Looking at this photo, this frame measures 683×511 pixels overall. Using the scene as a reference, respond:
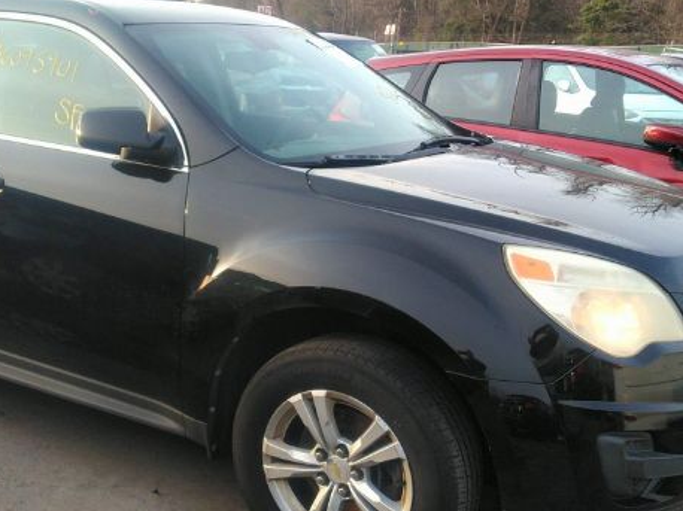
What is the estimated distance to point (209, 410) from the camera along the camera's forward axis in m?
2.93

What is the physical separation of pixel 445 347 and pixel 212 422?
3.00 ft

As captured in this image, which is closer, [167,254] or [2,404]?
[167,254]

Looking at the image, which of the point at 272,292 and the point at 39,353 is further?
the point at 39,353

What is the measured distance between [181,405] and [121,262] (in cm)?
54

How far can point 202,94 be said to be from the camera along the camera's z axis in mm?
3091

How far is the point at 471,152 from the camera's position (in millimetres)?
3548

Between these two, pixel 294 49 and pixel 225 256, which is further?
pixel 294 49

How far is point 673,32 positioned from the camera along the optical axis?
42897 millimetres

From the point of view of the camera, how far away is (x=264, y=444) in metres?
2.79

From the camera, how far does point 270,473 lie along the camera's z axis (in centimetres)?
279

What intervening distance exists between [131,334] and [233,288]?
48 cm

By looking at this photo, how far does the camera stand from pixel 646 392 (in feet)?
8.08

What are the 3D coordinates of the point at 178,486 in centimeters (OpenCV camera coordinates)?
(-65, 92, 338)

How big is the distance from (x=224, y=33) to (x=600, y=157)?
9.51ft

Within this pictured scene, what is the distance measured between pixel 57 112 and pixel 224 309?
109 centimetres

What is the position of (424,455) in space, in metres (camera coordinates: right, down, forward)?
(0.23, 0.57, 2.51)

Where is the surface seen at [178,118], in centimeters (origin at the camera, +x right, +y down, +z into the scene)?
(-56, -47, 300)

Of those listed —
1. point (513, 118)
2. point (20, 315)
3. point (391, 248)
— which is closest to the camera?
point (391, 248)

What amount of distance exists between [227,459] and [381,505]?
1.21 m

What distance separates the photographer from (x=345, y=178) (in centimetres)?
285

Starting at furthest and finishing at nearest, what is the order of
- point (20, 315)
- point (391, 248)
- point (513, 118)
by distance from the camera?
point (513, 118) → point (20, 315) → point (391, 248)

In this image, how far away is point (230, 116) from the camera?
3.08 meters
